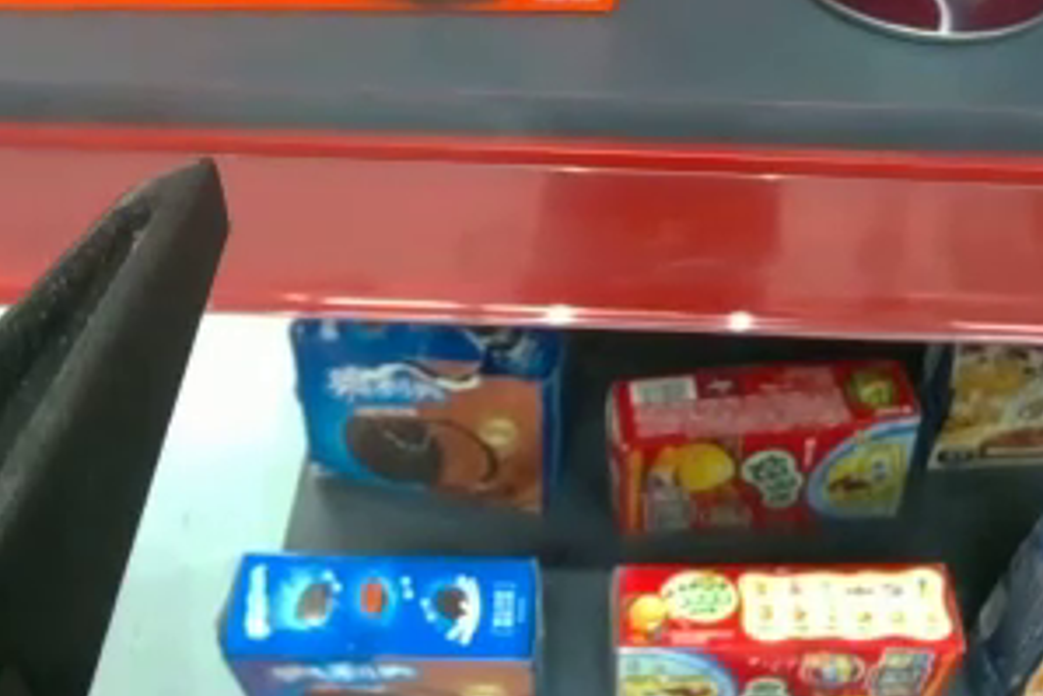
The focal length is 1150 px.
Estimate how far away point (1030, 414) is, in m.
0.58
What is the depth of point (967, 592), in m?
0.57
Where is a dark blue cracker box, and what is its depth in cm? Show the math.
Location: (372, 645)
Endpoints: (221, 642), (536, 650)
Span in the image = √((536 − 221)² + (650 − 642)²) = 315 px
Real span ≈ 13.2 cm
Distance = focal length × real span ÷ span in the image = 1150 × 13.2 ÷ 315 = 48.2 cm
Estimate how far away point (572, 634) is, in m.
0.56
